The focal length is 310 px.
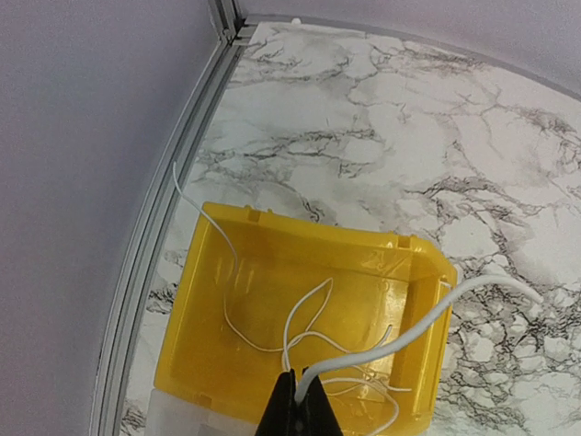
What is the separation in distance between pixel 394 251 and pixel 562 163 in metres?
0.277

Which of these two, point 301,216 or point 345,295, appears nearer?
point 345,295

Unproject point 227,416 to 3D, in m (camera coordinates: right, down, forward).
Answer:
(-0.035, 0.109, 0.146)

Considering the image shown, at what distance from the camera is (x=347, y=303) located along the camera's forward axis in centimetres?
23.3

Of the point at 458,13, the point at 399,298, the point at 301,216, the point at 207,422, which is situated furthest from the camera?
the point at 458,13

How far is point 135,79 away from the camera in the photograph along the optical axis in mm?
267

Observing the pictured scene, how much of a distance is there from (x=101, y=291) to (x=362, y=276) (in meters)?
0.259

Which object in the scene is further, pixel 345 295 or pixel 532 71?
pixel 532 71

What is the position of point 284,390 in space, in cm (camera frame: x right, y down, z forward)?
(-0.2, 4.8, 7.7)

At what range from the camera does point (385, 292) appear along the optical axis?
23.3 centimetres

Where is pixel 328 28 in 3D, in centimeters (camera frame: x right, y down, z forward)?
(4.7, -24.0, 34.1)

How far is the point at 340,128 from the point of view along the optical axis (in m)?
0.288

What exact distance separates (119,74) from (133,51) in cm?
3.0

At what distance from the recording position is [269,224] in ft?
0.590

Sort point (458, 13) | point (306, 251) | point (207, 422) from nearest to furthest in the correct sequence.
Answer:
1. point (207, 422)
2. point (306, 251)
3. point (458, 13)

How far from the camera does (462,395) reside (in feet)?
0.657

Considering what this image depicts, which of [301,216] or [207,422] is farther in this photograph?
[301,216]

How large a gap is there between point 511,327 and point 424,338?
108 millimetres

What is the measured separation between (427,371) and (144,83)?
1.185 feet

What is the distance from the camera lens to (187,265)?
177mm

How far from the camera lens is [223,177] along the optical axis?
0.924 ft

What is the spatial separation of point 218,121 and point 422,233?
22.4 centimetres

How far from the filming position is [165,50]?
29.6 cm
